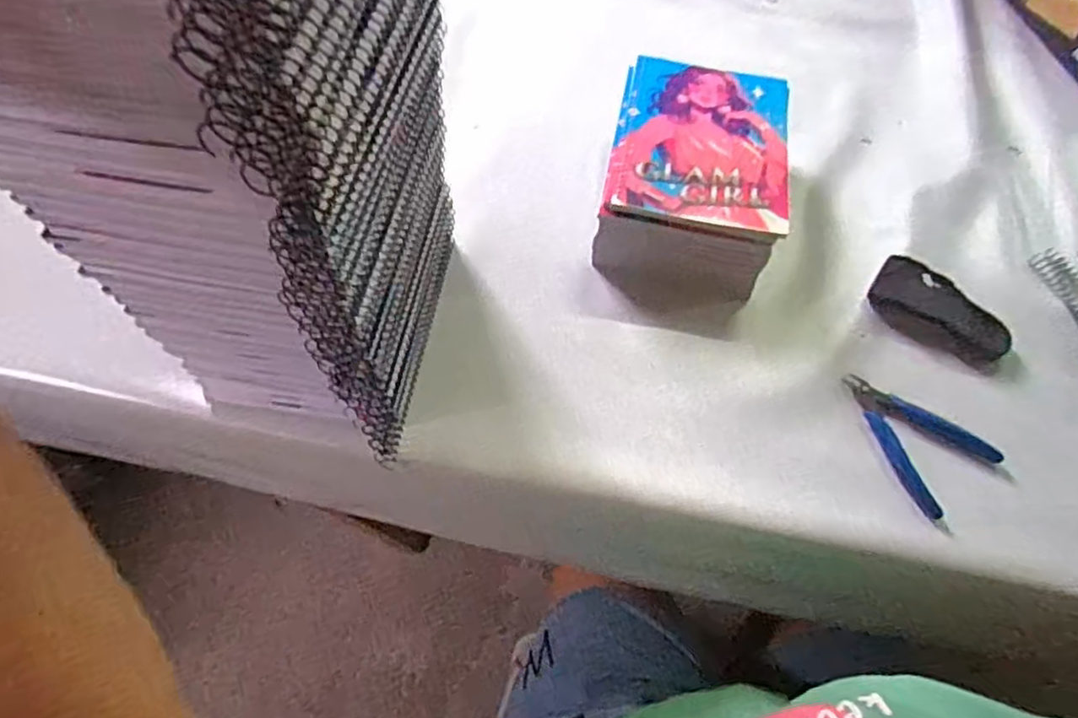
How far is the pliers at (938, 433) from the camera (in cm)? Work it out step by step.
Edges: (844, 376), (1002, 465)
Actual span across the line of sight ≈ 14.7 cm
Span in the image = √((1002 - 844)² + (465 - 376)²) = 181 px
Focal length ≈ 620 px
Depth = focal length · actual span / span in the image = 620 · 14.7 / 181 = 50.4 cm
